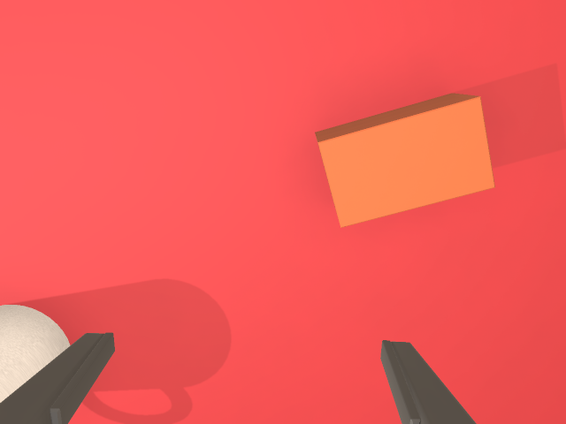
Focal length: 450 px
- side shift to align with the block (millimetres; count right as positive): +74
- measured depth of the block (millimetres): 237
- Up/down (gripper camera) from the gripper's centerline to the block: up
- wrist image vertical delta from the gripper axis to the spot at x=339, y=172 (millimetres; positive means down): -26
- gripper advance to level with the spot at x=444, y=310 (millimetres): 168
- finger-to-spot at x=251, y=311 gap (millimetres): 190
